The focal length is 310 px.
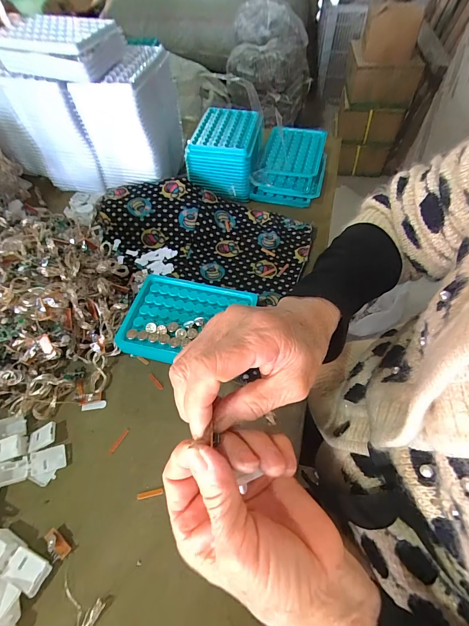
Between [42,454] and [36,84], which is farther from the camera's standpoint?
[36,84]

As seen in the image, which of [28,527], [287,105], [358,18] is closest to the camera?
[28,527]

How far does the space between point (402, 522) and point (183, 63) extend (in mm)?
1933

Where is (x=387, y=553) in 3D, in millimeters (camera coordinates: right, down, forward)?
(128, 201, 258)

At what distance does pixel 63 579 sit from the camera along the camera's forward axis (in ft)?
0.777

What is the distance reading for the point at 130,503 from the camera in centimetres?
26.4

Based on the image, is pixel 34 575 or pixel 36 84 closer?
pixel 34 575

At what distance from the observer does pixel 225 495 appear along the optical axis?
0.163 m

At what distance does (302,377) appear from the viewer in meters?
0.190

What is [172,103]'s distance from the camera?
1.536ft

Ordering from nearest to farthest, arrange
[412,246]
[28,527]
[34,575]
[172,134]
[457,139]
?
[34,575], [28,527], [412,246], [172,134], [457,139]

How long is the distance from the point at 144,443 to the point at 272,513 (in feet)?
0.485

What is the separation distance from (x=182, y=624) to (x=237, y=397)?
0.183 metres

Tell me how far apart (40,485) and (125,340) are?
14.2 centimetres

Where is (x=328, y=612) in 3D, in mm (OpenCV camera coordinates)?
(48, 154, 159)

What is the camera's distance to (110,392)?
321 mm

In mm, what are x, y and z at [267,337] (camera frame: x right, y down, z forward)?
(18, 14, 172)

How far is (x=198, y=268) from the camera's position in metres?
0.409

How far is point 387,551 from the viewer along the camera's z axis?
259 millimetres

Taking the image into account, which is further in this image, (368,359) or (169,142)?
(169,142)

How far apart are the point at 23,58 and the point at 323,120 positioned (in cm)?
246.5

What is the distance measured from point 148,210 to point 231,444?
344mm

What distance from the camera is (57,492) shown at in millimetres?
269
